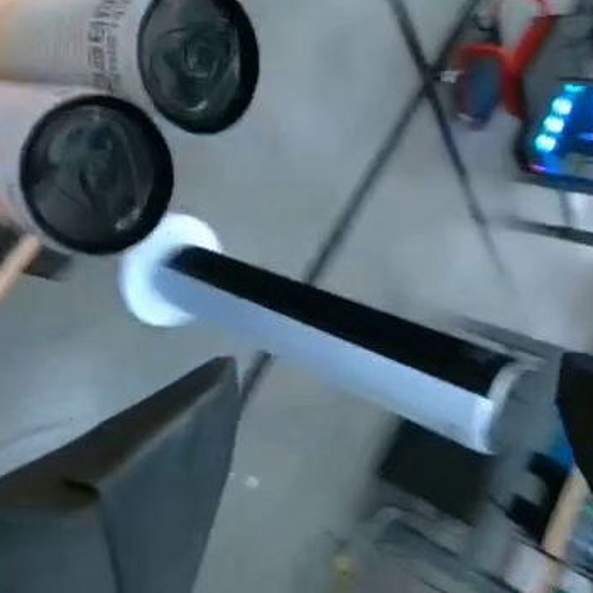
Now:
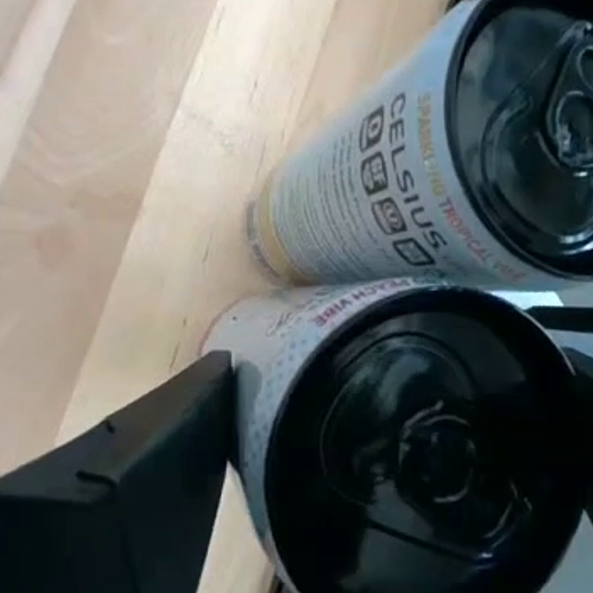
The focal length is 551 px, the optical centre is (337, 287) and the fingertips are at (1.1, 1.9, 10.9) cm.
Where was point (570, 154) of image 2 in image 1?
[195, 70]
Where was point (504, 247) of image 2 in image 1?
[153, 102]
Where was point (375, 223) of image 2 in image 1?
[87, 58]
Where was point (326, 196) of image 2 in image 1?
[60, 34]
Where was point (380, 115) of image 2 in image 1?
[112, 4]
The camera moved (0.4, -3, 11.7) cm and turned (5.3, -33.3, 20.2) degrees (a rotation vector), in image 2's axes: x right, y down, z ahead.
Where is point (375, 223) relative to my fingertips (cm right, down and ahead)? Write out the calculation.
Same point in image 1: (87, 58)
Lens distortion: too large to triangulate
Depth by eye ≈ 11.5 cm
Right of the camera = (x - centre x) · depth / focal length = (375 - 337) · 11.5 / 551 = 0.8 cm
Down from the camera = (y - centre y) · depth / focal length = (223 - 287) · 11.5 / 551 = -1.3 cm
Offset = (right, down, depth) - fingertips = (0.8, -1.3, 11.5) - (1.1, 1.9, 10.9) = (-0.3, -3.2, 0.6) cm
If I closed now, would that point be between the fingertips? no
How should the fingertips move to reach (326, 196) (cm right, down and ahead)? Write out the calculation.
Same point in image 1: (60, 34)
Lens distortion: too large to triangulate
Depth by eye ≈ 13.1 cm
Right of the camera = (x - centre x) · depth / focal length = (326 - 337) · 13.1 / 551 = -0.3 cm
Down from the camera = (y - centre y) · depth / focal length = (196 - 287) · 13.1 / 551 = -2.2 cm
Offset = (right, down, depth) - fingertips = (-0.3, -2.2, 13.1) - (1.1, 1.9, 10.9) = (-1.4, -4.1, 2.2) cm
If I closed now, would that point be between the fingertips? no
